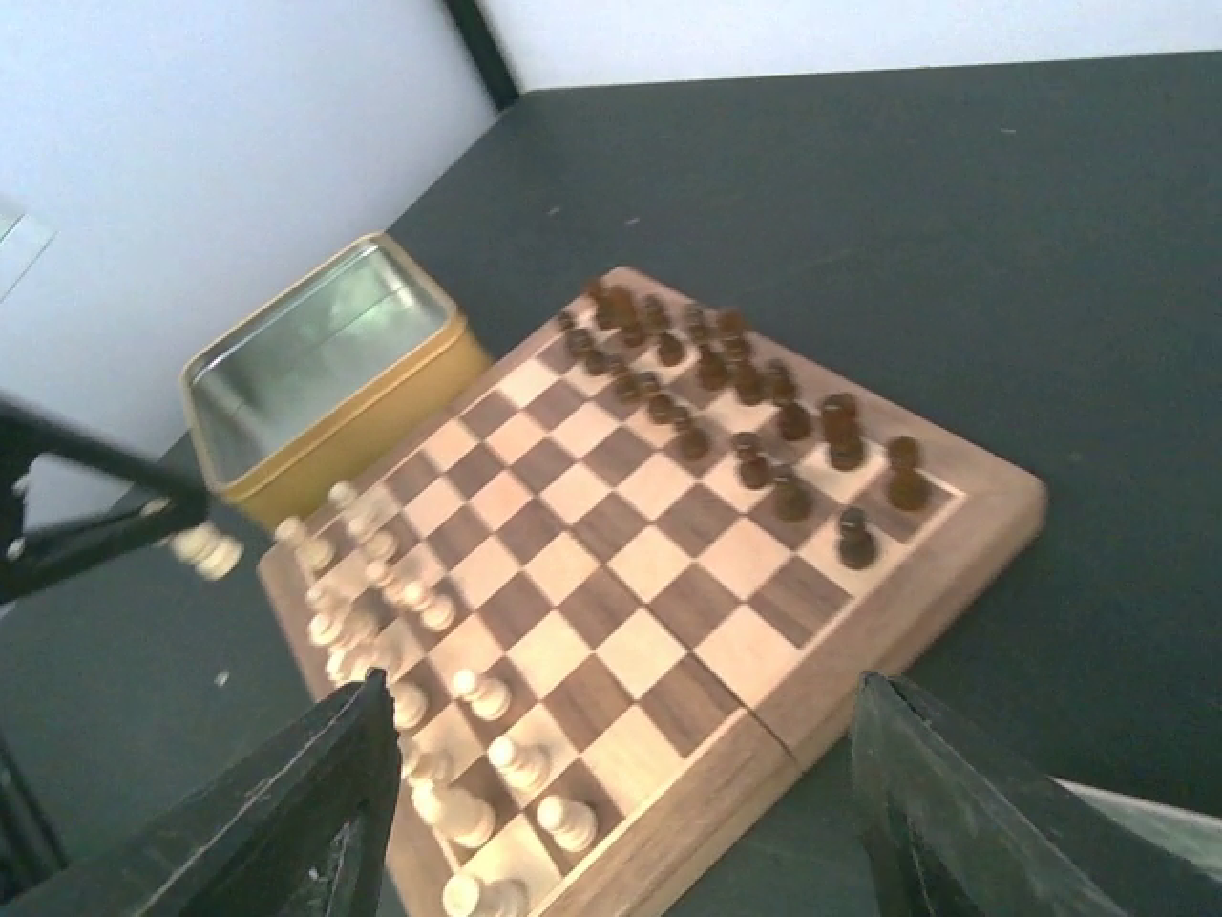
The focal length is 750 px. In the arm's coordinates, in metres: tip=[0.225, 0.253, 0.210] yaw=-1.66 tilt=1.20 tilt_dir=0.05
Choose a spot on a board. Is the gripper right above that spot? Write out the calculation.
Board: pixel (680, 639)
Going straight down, the gripper lands: below the picture
Offset right in the picture ≈ -0.039 m
Offset up in the picture ≈ 0.108 m
Picture right, in the arm's axes = (cos(yaw), sin(yaw)) = (cos(-1.66), sin(-1.66)) = (-0.089, -0.996)
Picture up, in the arm's axes = (-sin(yaw), cos(yaw)) = (0.996, -0.089)
Move = offset right × picture right + offset up × picture up = -0.039 × (-0.089, -0.996) + 0.108 × (0.996, -0.089) = (0.111, 0.029) m
New position = tip + move = (0.225, 0.253) + (0.111, 0.029) = (0.336, 0.282) m
Length of the move = √(0.111² + 0.029²) = 0.115 m
Lined up (within 0.02 m)? 0.115 ≥ 0.02, so no
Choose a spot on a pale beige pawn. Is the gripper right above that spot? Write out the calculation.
Pale beige pawn: pixel (566, 820)
Going straight down, the gripper lands: below the picture
Offset right in the picture ≈ -0.079 m
Offset up in the picture ≈ 0.038 m
Picture right, in the arm's axes = (cos(yaw), sin(yaw)) = (cos(-1.66), sin(-1.66)) = (-0.089, -0.996)
Picture up, in the arm's axes = (-sin(yaw), cos(yaw)) = (0.996, -0.089)
Move = offset right × picture right + offset up × picture up = -0.079 × (-0.089, -0.996) + 0.038 × (0.996, -0.089) = (0.045, 0.075) m
New position = tip + move = (0.225, 0.253) + (0.045, 0.075) = (0.270, 0.328) m
Length of the move = √(0.045² + 0.075²) = 0.087 m
Lined up (within 0.02 m)? 0.087 ≥ 0.02, so no
